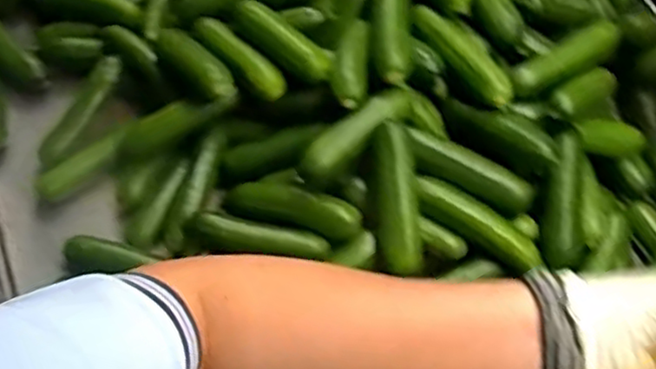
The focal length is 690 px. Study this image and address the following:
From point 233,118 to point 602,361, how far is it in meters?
0.390

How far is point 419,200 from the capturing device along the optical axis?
1.811 feet

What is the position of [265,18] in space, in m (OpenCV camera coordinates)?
(-0.054, -0.140, 0.596)

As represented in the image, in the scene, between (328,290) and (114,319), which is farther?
(328,290)

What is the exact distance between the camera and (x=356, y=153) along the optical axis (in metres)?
0.561

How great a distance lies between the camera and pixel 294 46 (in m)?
0.583

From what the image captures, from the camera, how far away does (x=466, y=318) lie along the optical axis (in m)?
0.350

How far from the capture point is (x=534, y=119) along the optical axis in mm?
595

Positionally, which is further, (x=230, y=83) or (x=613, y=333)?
(x=230, y=83)

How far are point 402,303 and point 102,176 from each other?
0.380m

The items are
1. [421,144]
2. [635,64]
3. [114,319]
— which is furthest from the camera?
[635,64]

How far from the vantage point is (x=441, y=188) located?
0.558m

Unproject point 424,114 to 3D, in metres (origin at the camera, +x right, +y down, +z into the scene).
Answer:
(0.080, -0.058, 0.590)

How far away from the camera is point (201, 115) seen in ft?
1.970

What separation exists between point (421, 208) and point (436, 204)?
0.043 ft

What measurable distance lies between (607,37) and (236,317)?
424 millimetres

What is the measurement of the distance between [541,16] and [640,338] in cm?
39.4

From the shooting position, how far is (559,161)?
1.822 feet

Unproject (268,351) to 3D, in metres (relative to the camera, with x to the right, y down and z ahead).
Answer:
(-0.031, 0.088, 0.355)

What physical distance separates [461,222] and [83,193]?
344 mm

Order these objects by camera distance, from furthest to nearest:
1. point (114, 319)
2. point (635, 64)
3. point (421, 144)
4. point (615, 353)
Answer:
point (635, 64)
point (421, 144)
point (615, 353)
point (114, 319)

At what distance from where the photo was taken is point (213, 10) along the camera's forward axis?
64.7 cm

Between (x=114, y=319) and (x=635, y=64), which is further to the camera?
(x=635, y=64)
